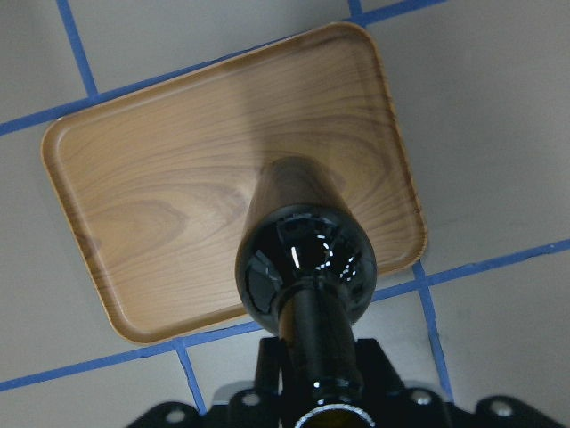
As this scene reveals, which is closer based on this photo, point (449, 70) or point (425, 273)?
point (449, 70)

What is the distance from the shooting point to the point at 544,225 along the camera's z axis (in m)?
0.38

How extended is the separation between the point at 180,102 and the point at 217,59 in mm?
50

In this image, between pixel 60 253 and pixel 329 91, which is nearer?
pixel 329 91

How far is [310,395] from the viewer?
0.398 feet

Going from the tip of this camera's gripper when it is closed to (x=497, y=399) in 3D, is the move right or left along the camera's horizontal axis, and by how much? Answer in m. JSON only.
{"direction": "right", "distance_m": 0.043}

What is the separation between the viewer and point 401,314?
1.300 feet

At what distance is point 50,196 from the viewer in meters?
0.39

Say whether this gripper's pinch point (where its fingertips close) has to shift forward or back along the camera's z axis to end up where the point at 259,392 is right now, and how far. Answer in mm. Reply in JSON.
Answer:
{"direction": "back", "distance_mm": 43}

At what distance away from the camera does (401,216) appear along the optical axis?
1.228 ft

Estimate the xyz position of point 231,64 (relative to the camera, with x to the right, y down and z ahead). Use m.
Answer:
(-0.050, -0.128, 0.356)

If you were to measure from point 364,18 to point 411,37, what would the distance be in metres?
0.04

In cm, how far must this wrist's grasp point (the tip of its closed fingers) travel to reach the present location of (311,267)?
4.2

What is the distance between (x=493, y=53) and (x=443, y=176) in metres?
0.11

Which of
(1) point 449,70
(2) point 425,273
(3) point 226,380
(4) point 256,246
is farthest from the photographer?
(3) point 226,380

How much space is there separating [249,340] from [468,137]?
0.28m

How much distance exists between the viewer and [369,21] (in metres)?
0.35

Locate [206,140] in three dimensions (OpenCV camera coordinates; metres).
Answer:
(-0.074, -0.065, 0.369)

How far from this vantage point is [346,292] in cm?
18.9

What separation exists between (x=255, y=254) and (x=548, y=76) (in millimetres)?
319

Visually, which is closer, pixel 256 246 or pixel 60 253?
pixel 256 246

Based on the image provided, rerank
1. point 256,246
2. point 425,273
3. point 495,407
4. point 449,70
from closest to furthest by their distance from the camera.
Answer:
point 495,407 < point 256,246 < point 449,70 < point 425,273

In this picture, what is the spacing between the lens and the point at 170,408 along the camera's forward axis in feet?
0.35

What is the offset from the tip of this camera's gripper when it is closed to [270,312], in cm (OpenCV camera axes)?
(-2.0, -1.3, 3.0)

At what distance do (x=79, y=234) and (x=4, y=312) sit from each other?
4.65 inches

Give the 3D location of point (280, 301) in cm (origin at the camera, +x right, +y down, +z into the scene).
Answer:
(-0.4, 3.9, 18.1)

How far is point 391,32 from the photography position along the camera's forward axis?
35.2 cm
